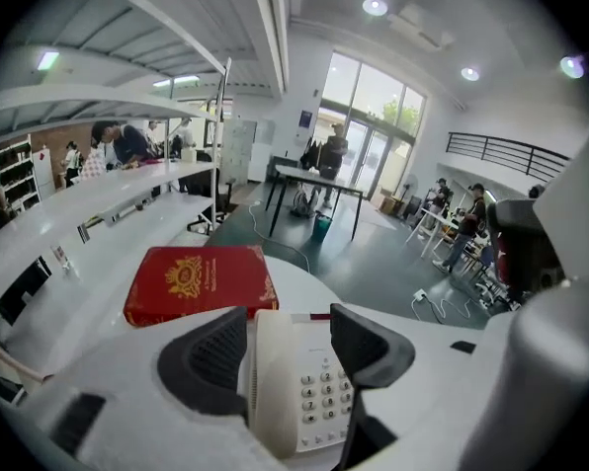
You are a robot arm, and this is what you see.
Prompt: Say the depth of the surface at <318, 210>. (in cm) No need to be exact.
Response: Close to 293 centimeters.

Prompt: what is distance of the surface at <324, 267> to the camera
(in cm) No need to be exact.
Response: About 153 centimeters.

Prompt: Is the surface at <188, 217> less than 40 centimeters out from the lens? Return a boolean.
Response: false

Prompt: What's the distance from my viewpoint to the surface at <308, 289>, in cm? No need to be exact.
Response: The camera is 37 centimeters from the surface at <308, 289>.

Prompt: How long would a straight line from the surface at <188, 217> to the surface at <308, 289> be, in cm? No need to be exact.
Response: Just about 114 centimeters.

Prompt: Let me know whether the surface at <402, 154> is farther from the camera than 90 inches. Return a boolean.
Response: true

